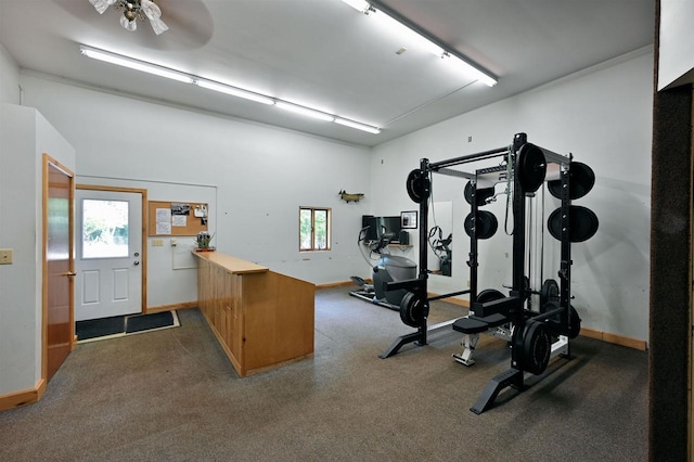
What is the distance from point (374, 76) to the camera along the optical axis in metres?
4.21

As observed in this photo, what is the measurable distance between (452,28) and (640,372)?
4128 millimetres

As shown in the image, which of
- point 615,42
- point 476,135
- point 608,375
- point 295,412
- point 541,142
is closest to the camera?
point 295,412

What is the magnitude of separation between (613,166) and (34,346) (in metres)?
6.54

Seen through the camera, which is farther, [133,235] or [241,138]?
[241,138]

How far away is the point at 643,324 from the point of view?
3.51 meters

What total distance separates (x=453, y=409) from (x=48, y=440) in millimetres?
2957

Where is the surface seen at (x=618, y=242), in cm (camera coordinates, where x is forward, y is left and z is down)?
(371, -353, 15)

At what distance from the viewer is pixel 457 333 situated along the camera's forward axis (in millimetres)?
3992

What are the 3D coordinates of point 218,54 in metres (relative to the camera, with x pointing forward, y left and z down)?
(3.69, 1.66, -2.28)

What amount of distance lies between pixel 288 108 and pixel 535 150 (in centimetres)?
418

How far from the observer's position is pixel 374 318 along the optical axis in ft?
15.4

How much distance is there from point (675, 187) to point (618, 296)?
3577 millimetres

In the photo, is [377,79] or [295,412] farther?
[377,79]

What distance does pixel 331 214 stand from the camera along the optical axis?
23.6 feet

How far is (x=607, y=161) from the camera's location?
12.5ft

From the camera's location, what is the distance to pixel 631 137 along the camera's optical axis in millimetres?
3605

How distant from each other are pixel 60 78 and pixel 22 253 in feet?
11.6

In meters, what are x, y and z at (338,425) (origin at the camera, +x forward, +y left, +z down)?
(2.12, 0.06, 1.45)

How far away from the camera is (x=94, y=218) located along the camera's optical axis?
4.52 m

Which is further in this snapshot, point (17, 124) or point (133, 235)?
point (133, 235)

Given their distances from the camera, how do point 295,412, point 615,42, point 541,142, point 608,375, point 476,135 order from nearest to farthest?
point 295,412 → point 608,375 → point 615,42 → point 541,142 → point 476,135

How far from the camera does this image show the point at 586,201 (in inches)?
156
